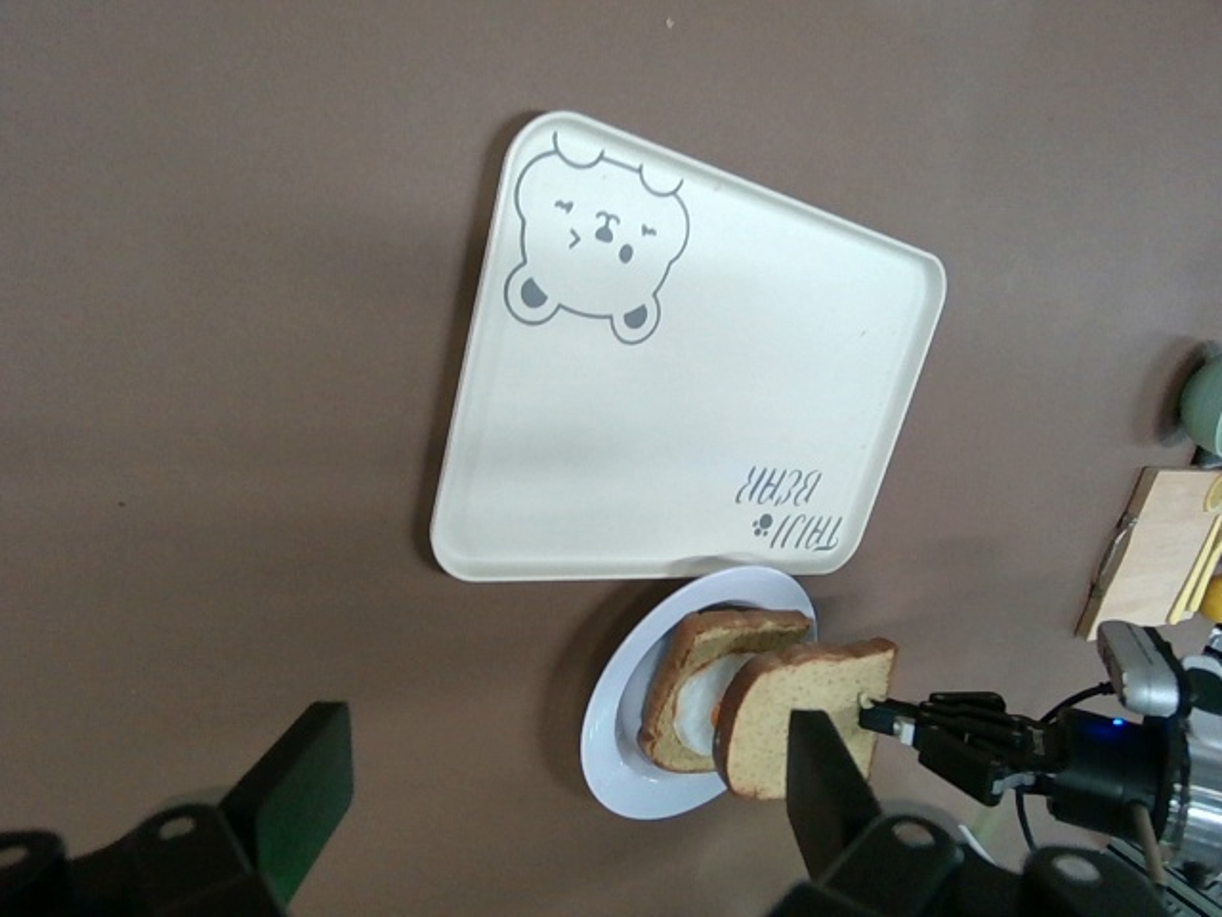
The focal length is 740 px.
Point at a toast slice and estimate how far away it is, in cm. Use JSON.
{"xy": [711, 640], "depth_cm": 52.3}
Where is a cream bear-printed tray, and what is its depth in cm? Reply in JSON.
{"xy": [697, 348], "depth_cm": 48.2}
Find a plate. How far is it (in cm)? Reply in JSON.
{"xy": [625, 782], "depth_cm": 54.7}
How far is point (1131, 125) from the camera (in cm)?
64.8
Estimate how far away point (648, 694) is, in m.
0.54
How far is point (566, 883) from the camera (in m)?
0.59
